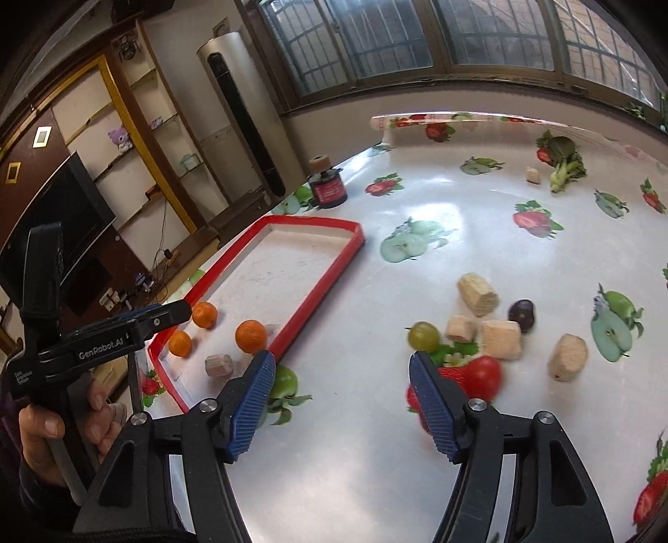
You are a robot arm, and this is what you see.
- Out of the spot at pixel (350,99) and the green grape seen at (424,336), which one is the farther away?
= spot at pixel (350,99)
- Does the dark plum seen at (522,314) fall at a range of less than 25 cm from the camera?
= Yes
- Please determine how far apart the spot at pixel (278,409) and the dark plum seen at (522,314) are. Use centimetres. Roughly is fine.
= 23
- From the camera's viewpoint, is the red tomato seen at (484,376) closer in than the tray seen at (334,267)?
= Yes
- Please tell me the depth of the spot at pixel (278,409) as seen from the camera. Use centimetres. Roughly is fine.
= 21
